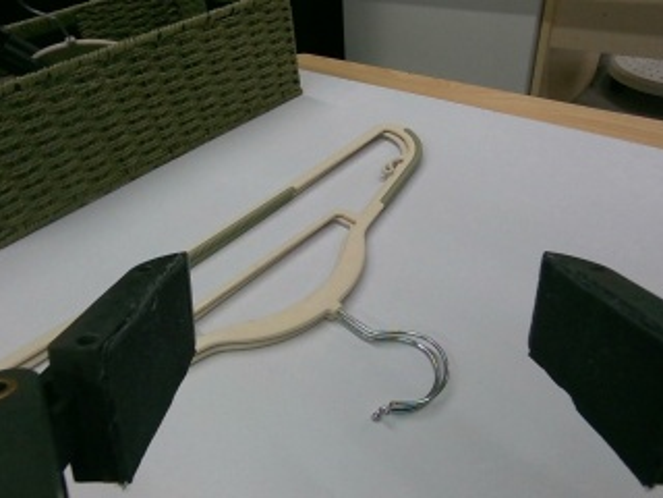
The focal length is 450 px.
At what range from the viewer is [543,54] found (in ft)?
4.509

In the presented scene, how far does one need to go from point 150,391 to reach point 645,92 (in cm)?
211.1

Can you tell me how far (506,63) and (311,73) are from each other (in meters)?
1.067

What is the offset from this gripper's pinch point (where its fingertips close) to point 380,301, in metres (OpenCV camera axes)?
(0.024, 0.027, 0.174)

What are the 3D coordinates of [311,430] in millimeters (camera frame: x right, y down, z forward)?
(-10, 92, 227)

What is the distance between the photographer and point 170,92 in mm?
437

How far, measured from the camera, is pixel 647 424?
7.1 cm

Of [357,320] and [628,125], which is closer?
[357,320]

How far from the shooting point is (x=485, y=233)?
1.059 feet

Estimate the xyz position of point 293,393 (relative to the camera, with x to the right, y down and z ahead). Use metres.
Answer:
(-0.021, 0.078, 0.244)

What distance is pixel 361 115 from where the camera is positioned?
0.493m

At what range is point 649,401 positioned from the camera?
7.0 centimetres

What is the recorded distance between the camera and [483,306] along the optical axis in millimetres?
274

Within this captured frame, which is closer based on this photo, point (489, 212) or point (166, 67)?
point (489, 212)

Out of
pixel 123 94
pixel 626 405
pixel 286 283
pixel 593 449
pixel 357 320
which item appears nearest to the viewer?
pixel 626 405

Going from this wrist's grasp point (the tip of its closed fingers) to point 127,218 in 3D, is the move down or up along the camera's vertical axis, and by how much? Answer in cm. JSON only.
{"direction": "up", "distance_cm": 3.3}

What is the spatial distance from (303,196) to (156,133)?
173mm

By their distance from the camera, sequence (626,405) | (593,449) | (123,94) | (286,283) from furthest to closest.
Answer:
(123,94) > (286,283) > (593,449) > (626,405)

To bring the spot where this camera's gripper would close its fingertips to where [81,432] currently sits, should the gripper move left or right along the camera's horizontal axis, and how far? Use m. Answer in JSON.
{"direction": "left", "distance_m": 0.043}

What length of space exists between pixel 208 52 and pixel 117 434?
0.455 metres

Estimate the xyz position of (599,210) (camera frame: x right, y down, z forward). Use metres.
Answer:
(0.193, -0.028, 0.327)

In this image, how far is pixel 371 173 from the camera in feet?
1.319

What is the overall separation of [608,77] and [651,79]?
0.300 meters

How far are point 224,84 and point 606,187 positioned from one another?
37.1 centimetres

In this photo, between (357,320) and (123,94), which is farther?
(123,94)

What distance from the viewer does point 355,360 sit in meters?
0.256

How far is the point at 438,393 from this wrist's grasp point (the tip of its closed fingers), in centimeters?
14.6
